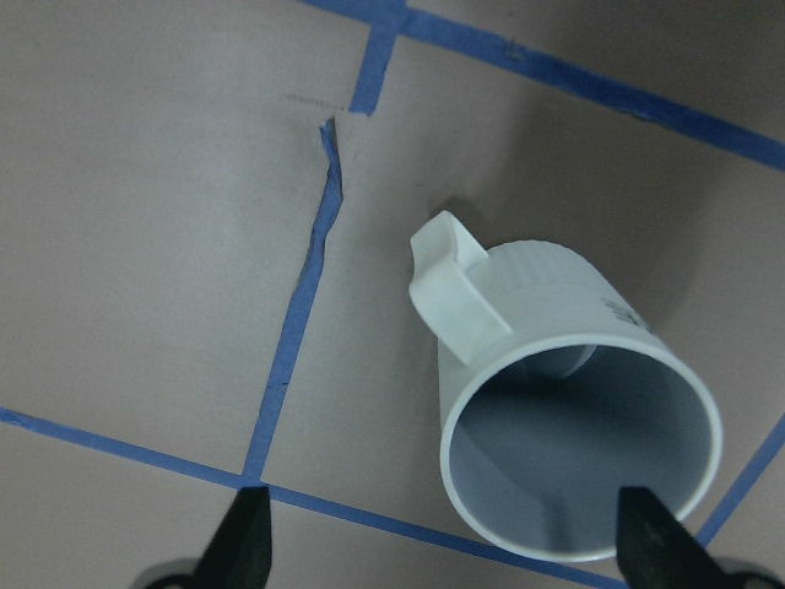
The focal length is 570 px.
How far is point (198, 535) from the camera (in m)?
0.292
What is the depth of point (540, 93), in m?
0.191
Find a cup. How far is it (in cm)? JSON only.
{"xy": [568, 404], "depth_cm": 22.3}
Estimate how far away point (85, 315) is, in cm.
23.5
